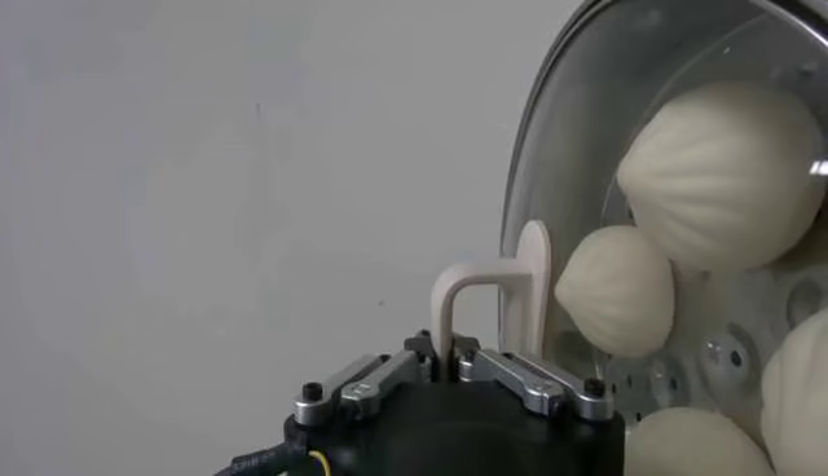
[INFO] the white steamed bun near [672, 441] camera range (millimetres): 181
